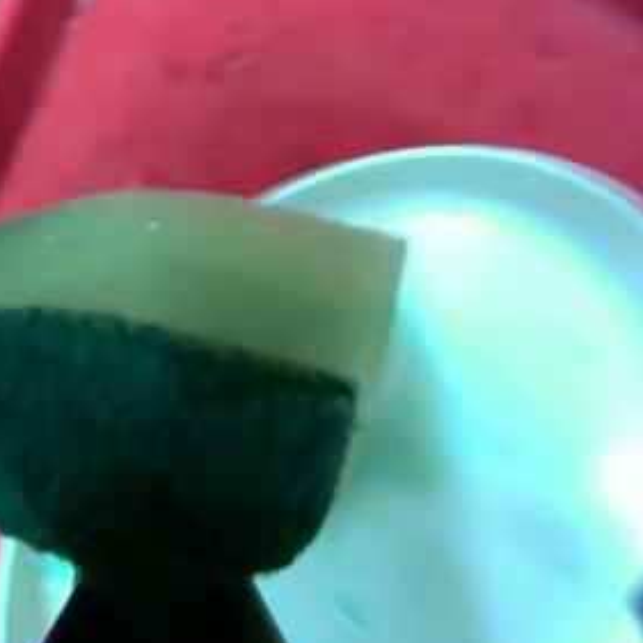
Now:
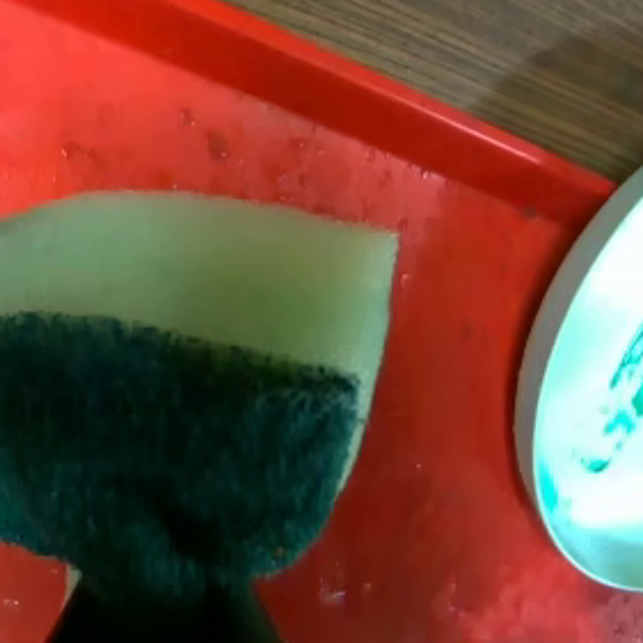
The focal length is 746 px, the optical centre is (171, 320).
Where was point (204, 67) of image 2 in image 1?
out of view
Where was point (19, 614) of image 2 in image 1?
hidden
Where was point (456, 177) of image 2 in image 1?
out of view
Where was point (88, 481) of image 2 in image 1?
on the gripper
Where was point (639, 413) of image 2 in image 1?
out of view
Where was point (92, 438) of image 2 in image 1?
on the gripper
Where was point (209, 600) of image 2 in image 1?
on the gripper
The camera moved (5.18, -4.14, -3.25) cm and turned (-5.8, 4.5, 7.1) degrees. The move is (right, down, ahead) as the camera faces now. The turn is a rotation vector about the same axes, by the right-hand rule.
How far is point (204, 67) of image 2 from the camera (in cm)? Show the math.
Same point in image 1: out of view, so can't triangulate
Depth ~ 19.4 cm
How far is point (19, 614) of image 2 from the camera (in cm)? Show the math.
Same point in image 1: hidden, so can't triangulate
Depth ~ 21.2 cm
